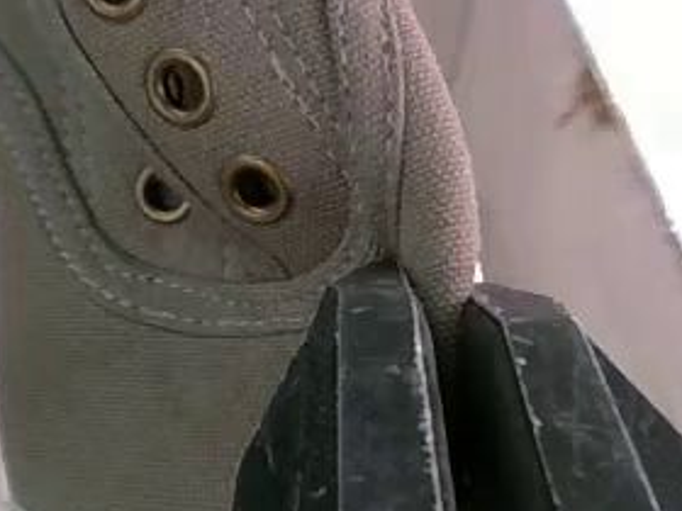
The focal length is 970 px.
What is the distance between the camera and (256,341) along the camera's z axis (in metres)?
0.115

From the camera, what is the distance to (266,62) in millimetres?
103

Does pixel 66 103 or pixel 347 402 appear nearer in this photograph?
pixel 347 402

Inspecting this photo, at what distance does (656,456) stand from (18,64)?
8.7 centimetres

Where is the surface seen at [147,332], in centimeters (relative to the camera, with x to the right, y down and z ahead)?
(-2.4, 0.9, 11.9)

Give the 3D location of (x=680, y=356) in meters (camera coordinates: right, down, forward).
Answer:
(0.057, 0.017, 0.158)

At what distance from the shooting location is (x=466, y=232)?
0.102 meters

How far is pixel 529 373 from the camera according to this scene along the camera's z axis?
0.073m

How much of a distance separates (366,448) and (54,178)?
0.214 ft

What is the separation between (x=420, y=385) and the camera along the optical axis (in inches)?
2.86

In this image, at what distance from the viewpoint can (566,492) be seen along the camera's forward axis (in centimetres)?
6.3

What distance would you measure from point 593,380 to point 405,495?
2.0cm

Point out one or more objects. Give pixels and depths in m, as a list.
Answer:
- shoe (161, 171): 0.110 m

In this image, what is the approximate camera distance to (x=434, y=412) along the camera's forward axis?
0.071 meters

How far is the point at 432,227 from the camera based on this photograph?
9.9 cm

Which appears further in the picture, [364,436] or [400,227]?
[400,227]

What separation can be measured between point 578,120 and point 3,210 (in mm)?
111

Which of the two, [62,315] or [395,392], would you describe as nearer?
[395,392]
